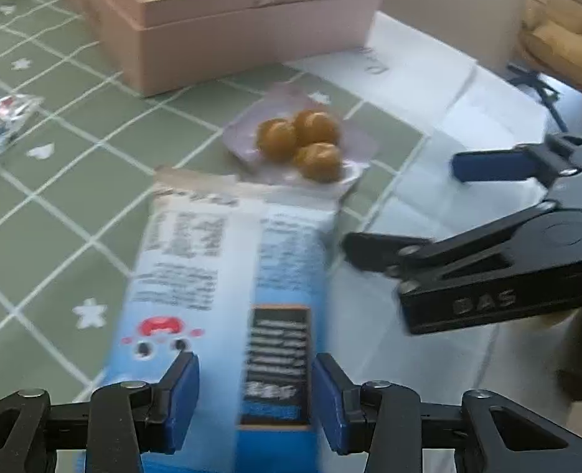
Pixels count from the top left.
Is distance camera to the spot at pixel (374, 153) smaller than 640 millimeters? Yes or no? yes
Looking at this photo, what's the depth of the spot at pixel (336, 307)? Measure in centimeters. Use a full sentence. The distance between the lens and the spot at pixel (336, 307) is 21.2 centimeters.
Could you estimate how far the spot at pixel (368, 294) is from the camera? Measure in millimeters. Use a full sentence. Along the camera's viewing axis, the spot at pixel (368, 294) is 219 millimeters out.
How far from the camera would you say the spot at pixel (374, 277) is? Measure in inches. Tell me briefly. The depth of the spot at pixel (374, 277) is 8.9 inches.
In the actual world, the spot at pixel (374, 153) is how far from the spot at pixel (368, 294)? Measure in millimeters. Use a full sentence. Measured point to point, the spot at pixel (374, 153) and the spot at pixel (368, 294) are 99 millimeters apart.
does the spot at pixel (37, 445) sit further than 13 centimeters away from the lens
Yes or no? no
